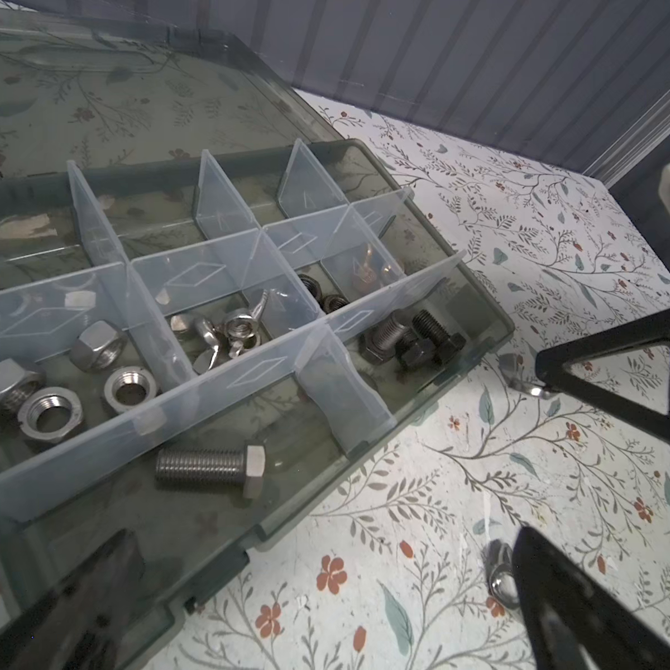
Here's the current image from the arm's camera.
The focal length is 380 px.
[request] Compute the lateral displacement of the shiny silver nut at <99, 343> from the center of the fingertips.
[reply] Left 4.2 inches
